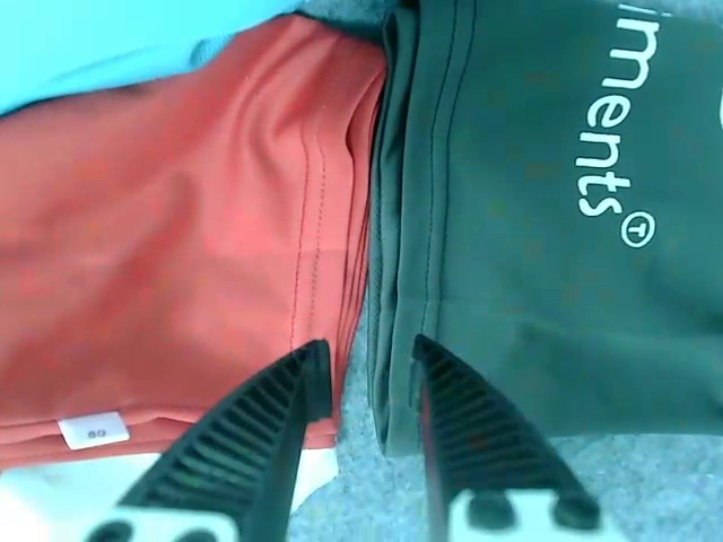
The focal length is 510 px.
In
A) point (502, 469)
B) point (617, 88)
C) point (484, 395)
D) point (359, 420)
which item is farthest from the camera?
point (359, 420)

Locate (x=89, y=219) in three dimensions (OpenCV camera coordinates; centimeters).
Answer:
(-9.4, -1.8, 17.7)

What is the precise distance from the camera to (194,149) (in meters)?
0.180

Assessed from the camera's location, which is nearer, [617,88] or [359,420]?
[617,88]

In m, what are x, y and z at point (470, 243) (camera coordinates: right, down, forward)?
(0.040, -0.011, 0.185)

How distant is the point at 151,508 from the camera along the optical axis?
80 millimetres

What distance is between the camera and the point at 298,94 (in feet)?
0.570

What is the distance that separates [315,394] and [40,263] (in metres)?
0.118

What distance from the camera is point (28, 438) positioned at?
17.3 centimetres

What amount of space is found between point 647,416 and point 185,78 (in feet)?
0.707

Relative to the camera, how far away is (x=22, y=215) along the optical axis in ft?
0.560

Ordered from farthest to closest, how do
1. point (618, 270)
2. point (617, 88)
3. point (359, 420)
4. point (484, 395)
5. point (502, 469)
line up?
point (359, 420), point (618, 270), point (617, 88), point (484, 395), point (502, 469)

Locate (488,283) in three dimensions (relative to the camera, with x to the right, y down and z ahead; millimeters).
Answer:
(48, 4, 190)

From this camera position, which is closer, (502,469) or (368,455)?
(502,469)

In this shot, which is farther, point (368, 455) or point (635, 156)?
point (368, 455)

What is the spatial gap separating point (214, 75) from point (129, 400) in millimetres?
116

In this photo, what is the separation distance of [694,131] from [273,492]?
7.22 inches

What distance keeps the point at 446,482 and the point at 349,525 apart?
0.173m

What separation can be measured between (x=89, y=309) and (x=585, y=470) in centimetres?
21.6

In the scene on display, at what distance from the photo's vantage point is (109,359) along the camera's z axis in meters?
0.184

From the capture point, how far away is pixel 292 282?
18.9 cm

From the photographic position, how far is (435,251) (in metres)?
0.182

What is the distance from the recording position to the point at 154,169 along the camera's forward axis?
182mm
